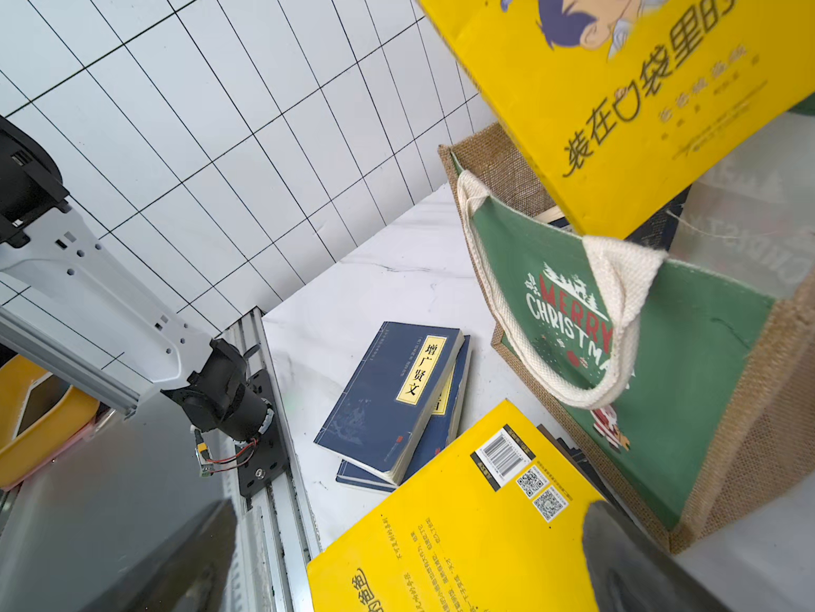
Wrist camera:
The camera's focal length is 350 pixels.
What lateral offset do the fingertips have to make up to be aligned with the navy book near (377, 419) in centimetres? Roughly is fine. Tell me briefly.
Answer:
Close to 4 cm to the left.
How far left/right must the TCP travel to sit in line with the yellow title label near (419, 373) in centimetres? Roughly is fine. Tell me briefly.
Answer:
Roughly 1 cm to the right for the yellow title label near (419, 373).
Is the yellow-covered book near (462, 558) right of the gripper or left of it? Tell me briefly.
Answer:
Easy: right.
What's the vertical misalignment between the gripper heading and the yellow book near (627, 91), seen in the wrist cam in centimetres? Roughly is fine. Tell me briefly.
Answer:
Looks like 10 cm up.
What is the forward (approach-axis) distance from the jaw tips to the yellow title label near (419, 373) in centimetres? Roughly is fine. Tell me briefly.
Answer:
About 29 cm.
Relative to the hand, does the yellow book near (627, 91) fall on the left or right? Tell me briefly.
Answer:
My answer: right.
